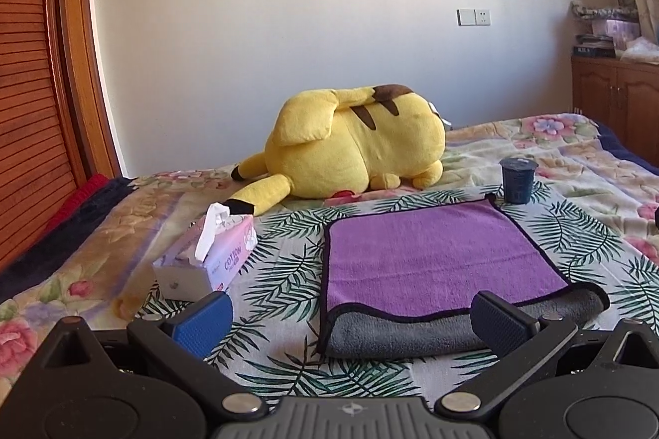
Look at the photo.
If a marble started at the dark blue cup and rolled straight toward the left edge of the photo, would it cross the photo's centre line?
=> yes
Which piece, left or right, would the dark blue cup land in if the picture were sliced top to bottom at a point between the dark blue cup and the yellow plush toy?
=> right
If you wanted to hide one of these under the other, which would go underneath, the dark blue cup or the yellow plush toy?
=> the dark blue cup
